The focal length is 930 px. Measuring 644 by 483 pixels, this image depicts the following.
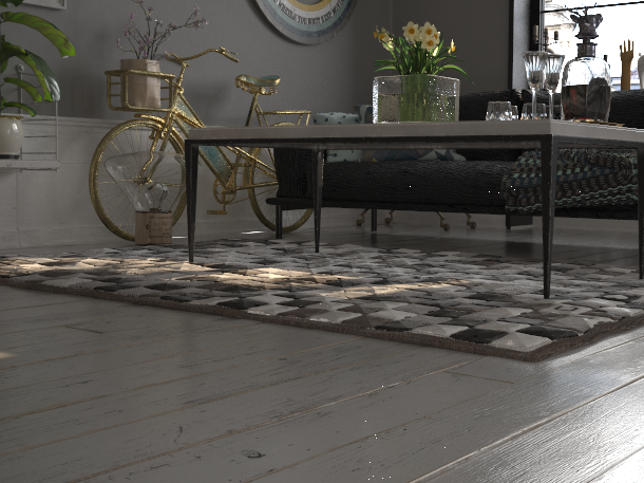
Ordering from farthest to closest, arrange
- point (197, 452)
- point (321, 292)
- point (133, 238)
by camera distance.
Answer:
point (133, 238) > point (321, 292) > point (197, 452)

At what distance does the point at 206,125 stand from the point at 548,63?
2.65 metres

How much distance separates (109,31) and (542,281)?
2.69 metres

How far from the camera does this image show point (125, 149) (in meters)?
4.76

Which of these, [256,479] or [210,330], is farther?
[210,330]

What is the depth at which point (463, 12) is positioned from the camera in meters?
6.00

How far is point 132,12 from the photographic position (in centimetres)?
474

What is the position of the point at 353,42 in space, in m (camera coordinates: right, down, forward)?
(0.20, -1.30, 6.09)

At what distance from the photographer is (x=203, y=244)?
4.21 metres

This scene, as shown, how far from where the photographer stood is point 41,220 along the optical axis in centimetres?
443

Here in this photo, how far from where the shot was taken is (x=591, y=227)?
578cm

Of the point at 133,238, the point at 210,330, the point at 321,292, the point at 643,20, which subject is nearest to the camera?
the point at 210,330

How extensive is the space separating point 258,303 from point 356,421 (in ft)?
3.46

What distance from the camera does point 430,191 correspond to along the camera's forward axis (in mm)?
4199

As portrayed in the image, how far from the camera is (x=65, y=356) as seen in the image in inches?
73.0

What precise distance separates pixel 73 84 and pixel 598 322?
3.16 m

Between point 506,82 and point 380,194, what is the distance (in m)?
1.87

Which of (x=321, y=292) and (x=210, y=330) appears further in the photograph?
(x=321, y=292)

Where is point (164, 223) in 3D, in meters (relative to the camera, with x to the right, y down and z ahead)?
(-0.72, -0.08, 4.34)

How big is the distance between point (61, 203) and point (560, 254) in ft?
7.63

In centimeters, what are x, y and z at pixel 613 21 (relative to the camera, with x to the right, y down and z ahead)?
(1185, -892, 3688)

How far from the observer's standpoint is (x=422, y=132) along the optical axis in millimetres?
2735

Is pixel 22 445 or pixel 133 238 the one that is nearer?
pixel 22 445
